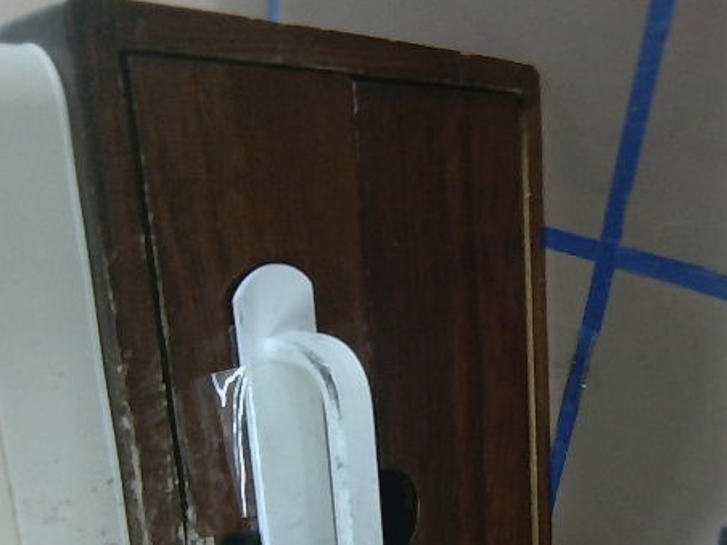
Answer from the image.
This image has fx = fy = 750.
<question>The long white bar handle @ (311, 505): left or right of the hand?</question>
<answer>left</answer>
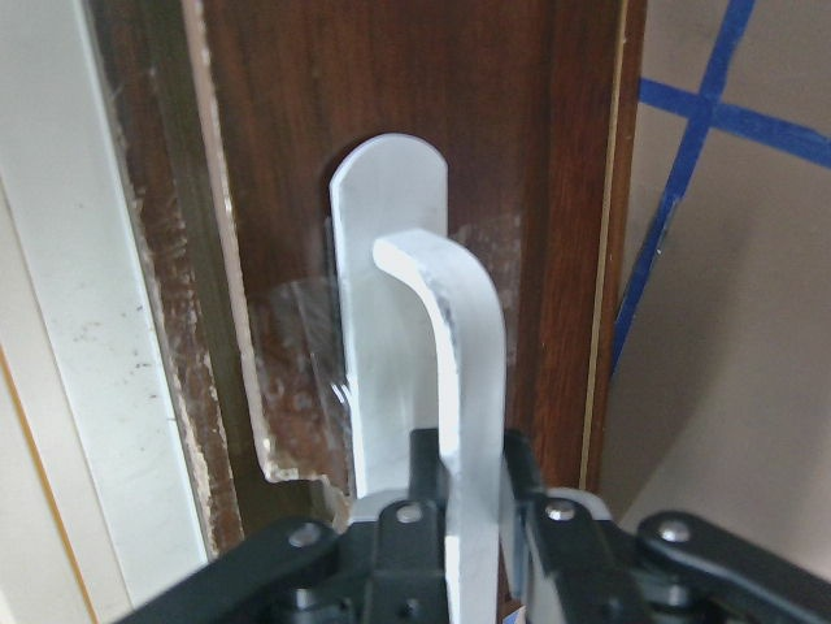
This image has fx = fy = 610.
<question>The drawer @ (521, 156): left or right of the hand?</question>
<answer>right</answer>
